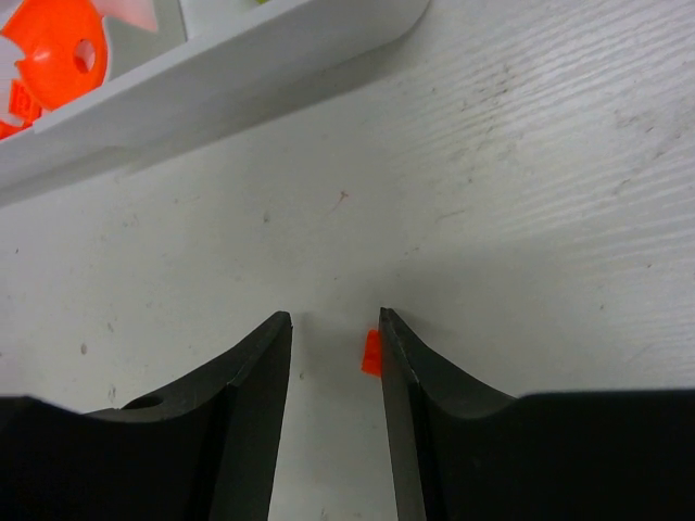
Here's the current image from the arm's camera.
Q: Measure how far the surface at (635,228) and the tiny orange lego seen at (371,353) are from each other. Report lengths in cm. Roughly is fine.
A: 9 cm
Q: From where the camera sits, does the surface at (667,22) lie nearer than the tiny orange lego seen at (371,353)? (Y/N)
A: Y
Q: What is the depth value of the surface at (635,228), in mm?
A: 123 mm
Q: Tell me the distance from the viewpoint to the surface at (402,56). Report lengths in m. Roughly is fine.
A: 0.14 m
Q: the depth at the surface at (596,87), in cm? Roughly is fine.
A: 12 cm
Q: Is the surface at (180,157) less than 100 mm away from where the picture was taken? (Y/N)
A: N
